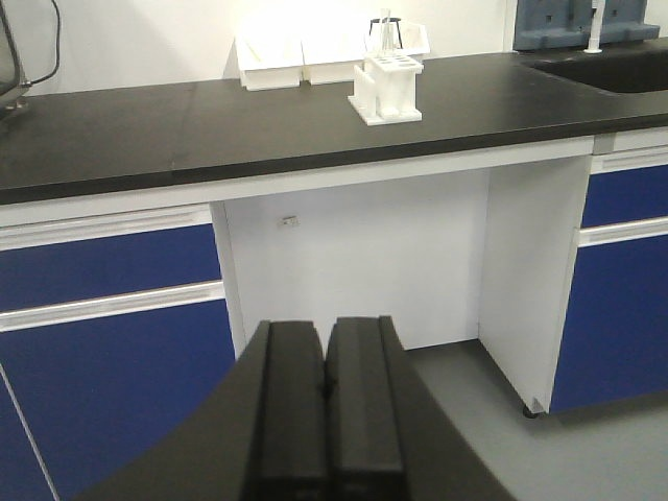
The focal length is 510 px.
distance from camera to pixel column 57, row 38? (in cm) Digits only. 132.0
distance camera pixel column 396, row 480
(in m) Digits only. 0.070
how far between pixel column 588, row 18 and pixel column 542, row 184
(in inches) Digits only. 29.8
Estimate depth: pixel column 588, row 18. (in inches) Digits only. 59.4
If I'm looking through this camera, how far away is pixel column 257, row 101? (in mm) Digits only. 1149
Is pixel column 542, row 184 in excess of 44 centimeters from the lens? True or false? true
